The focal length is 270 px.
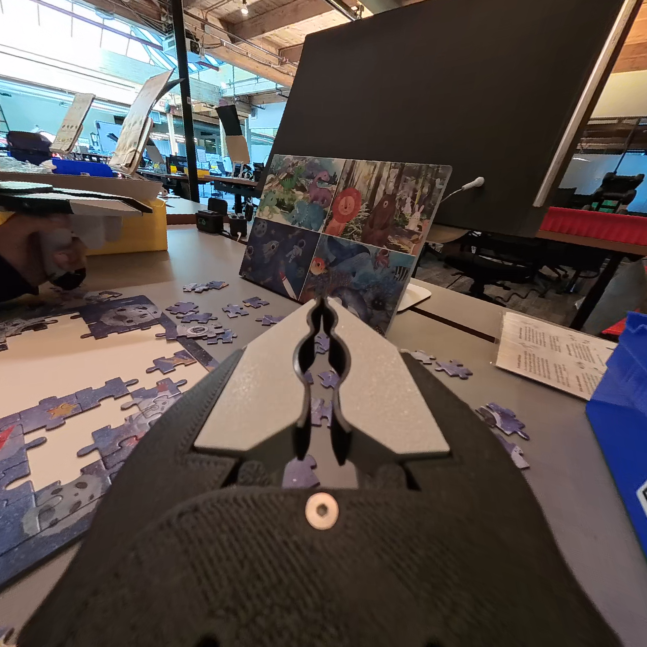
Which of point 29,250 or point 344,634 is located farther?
point 29,250

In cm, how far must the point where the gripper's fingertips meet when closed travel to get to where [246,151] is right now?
306.8

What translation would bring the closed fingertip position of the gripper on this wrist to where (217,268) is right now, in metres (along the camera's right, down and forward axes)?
(-0.210, -0.095, 0.383)

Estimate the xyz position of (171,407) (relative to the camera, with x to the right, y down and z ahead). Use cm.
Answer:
(-4.1, 2.3, 7.4)

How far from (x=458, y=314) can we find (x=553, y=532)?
335 mm

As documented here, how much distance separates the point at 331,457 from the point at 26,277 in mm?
398

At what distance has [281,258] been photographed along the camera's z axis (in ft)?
1.48

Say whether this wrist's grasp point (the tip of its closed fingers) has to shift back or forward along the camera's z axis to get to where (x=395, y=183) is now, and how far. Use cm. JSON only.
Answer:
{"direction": "forward", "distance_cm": 20.3}

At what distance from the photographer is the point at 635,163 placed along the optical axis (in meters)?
4.38

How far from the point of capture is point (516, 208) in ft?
1.02

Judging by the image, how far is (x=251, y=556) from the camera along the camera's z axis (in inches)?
1.74

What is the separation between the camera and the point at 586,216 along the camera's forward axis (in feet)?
3.90

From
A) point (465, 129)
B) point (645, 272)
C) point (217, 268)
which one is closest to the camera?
point (465, 129)

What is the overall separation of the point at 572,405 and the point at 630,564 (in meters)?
0.15

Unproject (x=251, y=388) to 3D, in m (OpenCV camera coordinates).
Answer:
(-0.021, 0.019, 0.080)

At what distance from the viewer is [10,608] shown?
117mm

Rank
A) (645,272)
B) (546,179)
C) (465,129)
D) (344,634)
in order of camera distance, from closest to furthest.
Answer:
(344,634) → (546,179) → (465,129) → (645,272)

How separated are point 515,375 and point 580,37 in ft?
1.20

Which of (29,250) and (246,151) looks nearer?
(29,250)

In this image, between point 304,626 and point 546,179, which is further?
point 546,179

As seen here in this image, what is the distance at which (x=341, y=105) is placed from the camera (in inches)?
17.24

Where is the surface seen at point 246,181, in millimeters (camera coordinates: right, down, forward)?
(-736, -1349, 2584)

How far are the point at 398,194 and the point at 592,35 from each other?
0.771ft

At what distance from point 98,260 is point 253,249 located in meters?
0.29

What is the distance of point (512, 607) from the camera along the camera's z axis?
0.130 feet

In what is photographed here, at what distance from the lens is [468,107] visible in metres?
0.34

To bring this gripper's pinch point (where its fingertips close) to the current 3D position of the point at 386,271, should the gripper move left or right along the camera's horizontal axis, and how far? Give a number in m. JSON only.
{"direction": "right", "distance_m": 0.083}
